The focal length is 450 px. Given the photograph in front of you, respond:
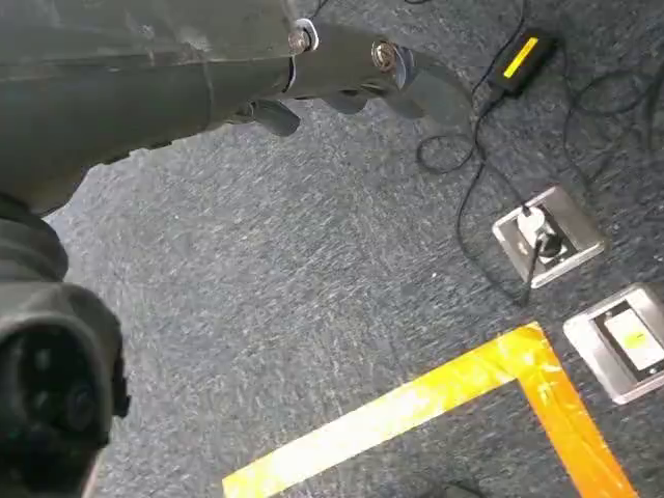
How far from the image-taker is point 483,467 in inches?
22.41

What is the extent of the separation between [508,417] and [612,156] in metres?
0.383

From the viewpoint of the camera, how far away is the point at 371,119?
31.45 inches

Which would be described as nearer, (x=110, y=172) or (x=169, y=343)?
(x=169, y=343)

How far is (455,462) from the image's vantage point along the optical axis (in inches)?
23.17

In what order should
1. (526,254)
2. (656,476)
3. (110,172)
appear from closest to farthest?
(656,476) → (526,254) → (110,172)

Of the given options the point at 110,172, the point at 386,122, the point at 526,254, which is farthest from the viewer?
the point at 110,172

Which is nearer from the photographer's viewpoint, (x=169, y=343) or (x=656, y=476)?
(x=656, y=476)

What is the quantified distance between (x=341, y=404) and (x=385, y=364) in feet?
0.313

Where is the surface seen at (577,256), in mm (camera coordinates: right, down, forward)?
(330, 10, 573)

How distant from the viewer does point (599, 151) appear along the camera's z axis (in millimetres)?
593

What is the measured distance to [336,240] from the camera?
772mm

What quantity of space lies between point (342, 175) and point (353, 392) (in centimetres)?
37.2

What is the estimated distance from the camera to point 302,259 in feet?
2.620

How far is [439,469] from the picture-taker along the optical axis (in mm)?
597

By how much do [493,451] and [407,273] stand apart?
0.908 feet

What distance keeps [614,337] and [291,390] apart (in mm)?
489

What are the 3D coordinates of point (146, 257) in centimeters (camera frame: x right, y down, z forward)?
(-40.5, 1.9, 100.4)

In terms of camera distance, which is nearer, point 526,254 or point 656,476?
point 656,476

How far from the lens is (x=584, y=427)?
0.522 meters

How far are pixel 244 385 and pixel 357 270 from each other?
0.956 ft

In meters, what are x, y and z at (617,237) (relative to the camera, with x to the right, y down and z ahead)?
(0.376, -0.016, 0.556)

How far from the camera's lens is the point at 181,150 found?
1047mm
